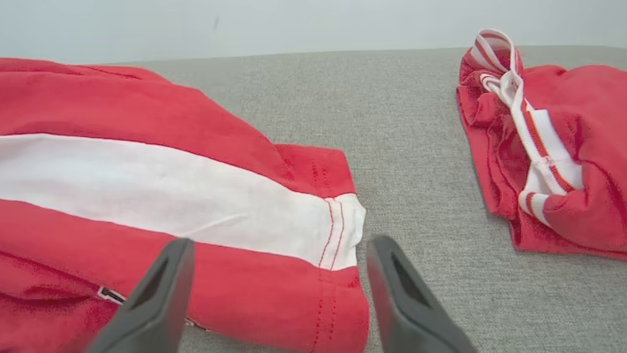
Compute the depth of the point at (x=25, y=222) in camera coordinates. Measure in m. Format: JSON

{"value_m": 0.171}

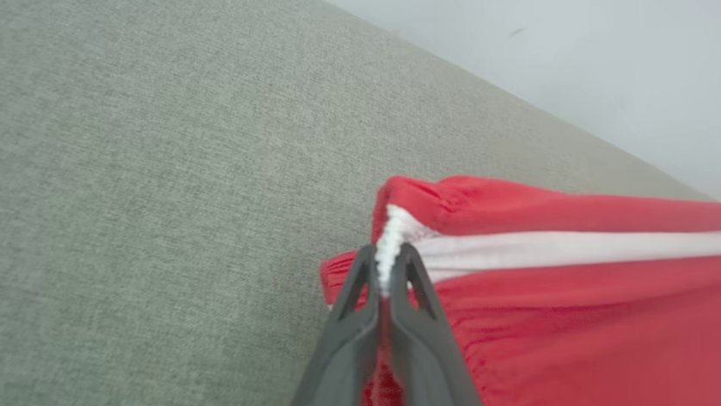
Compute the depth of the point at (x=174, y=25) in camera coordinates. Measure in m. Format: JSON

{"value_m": 0.207}

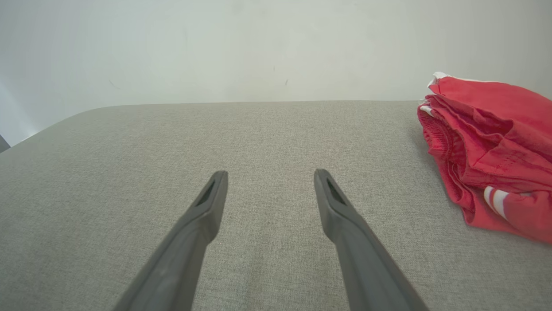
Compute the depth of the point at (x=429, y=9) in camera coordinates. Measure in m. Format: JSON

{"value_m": 0.465}

